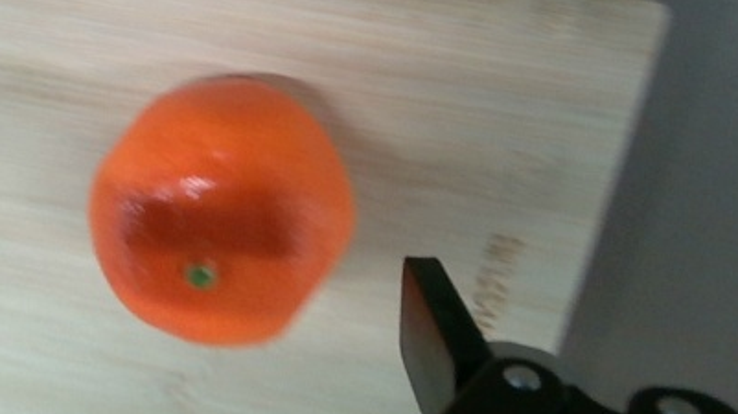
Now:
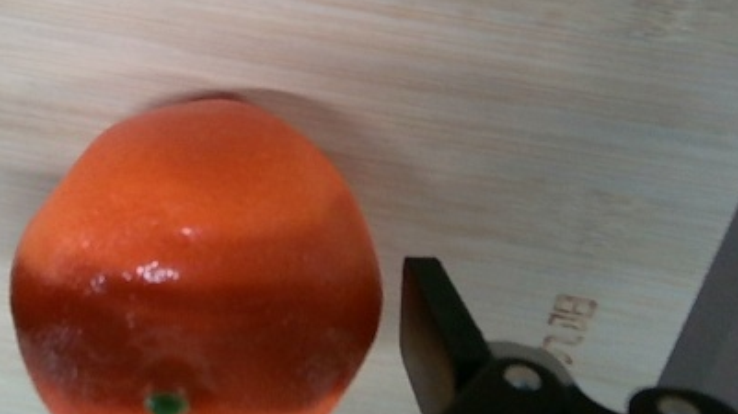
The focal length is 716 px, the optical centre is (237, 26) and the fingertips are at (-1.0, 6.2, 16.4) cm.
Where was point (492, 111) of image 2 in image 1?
[435, 90]
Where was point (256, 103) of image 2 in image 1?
[263, 84]
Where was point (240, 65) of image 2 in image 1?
[251, 55]
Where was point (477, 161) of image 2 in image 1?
[426, 128]
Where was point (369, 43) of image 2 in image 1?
[346, 39]
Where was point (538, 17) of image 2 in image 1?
[466, 20]
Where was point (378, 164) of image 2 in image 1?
[353, 131]
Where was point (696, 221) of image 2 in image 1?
[588, 174]
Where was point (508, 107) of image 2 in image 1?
[447, 87]
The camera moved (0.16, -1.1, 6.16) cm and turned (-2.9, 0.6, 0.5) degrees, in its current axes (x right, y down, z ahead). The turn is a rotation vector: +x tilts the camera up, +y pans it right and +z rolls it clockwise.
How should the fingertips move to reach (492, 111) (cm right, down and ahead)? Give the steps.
Match in image 1: (435, 90)
Lens distortion: small
Corrected for the turn = (435, 90) rotated by (2.9, -0.6, -0.5) degrees = (427, 52)
Shift in x = 427 - 492 = -65 px
Pixels from centre = 427 - 237 = 190 px
Depth = (focal length * move right - pixels from centre * move ahead) / shift = (716 * 0.16 - 190 * 6.16) / (-65) = (114.56 - 1170.4) / (-65) = -1055.84 / (-65) = 16.2 cm
Right of the camera = (x - centre x) * depth / focal length = (492 - 237) * 16.2 / 716 = 5.8 cm
Down from the camera = (y - centre y) * depth / focal length = (111 - 26) * 16.2 / 716 = 1.9 cm
From the fingertips = (right, down, depth) - fingertips = (5.8, 1.9, 16.2) - (-1.0, 6.2, 16.4) = (6.8, -4.3, -0.2) cm
Would the fingertips close on that exact spot? no
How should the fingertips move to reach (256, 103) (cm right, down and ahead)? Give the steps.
Match in image 1: (263, 84)
Lens distortion: small
Corrected for the turn = (263, 84) rotated by (2.9, -0.6, -0.5) degrees = (256, 47)
Shift in y = 47 - 103 = -56 px
Pixels from centre = 47 - 26 = 21 px
Depth = (focal length * move down - pixels from centre * move ahead) / shift = (716 * (-1.1) - 21 * 6.16) / (-56) = (-787.6 - 129.36) / (-56) = -916.96 / (-56) = 16.4 cm
Right of the camera = (x - centre x) * depth / focal length = (256 - 237) * 16.4 / 716 = 0.4 cm
Down from the camera = (y - centre y) * depth / focal length = (103 - 26) * 16.4 / 716 = 1.8 cm
From the fingertips = (right, down, depth) - fingertips = (0.4, 1.8, 16.4) - (-1.0, 6.2, 16.4) = (1.4, -4.4, 0.0) cm
Would the fingertips close on that exact spot? no
